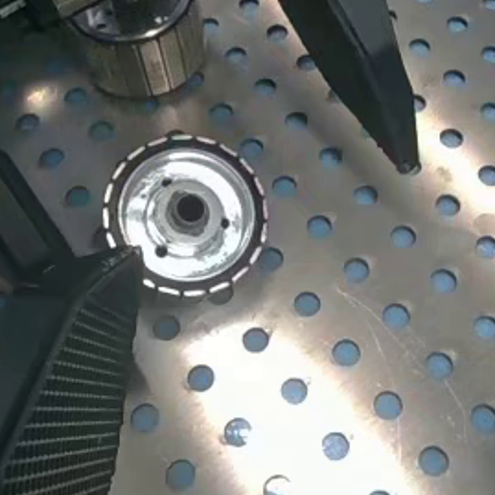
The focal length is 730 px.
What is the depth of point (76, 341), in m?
0.08
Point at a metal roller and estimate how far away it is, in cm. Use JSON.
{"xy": [142, 46], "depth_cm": 19.6}
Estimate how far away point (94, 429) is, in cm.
8.2
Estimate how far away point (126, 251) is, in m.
0.10
